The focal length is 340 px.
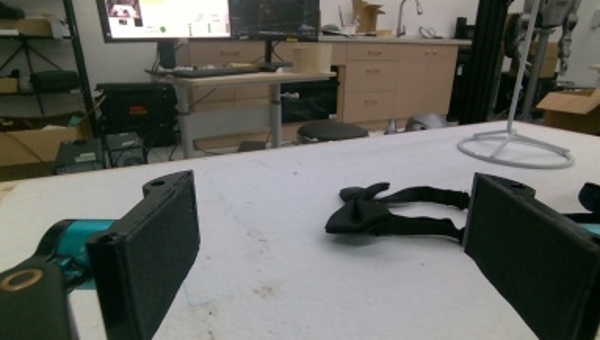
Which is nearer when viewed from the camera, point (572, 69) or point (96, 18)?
point (96, 18)

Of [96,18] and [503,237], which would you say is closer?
[503,237]

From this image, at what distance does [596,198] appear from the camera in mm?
251

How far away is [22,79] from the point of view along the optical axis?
2.473m

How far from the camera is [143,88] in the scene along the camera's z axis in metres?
2.418

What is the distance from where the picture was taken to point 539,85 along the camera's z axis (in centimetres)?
326.5

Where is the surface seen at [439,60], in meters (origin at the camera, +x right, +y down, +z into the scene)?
(1.335, -1.050, 3.263)

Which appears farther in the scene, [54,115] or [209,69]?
[54,115]

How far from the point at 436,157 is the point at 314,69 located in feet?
4.480

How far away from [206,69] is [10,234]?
1437 mm

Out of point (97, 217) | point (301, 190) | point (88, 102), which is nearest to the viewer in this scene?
point (97, 217)

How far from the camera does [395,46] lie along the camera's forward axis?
3016mm

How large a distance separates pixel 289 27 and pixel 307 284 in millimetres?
1928

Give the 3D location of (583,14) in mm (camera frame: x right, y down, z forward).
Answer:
(2924, -1600, 3519)

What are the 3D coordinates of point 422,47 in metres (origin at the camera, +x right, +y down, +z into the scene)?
(1.123, -1.123, 3.133)

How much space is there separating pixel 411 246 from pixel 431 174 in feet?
0.541

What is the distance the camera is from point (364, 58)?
9.615ft

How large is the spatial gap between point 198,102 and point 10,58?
1.407 metres

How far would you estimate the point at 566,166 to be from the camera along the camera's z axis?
41.4cm

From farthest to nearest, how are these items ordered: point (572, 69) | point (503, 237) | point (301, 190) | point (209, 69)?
1. point (572, 69)
2. point (209, 69)
3. point (301, 190)
4. point (503, 237)

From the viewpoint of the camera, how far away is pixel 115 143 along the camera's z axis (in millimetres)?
1596

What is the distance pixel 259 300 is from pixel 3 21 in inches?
119.68

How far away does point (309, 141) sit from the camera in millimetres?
1443
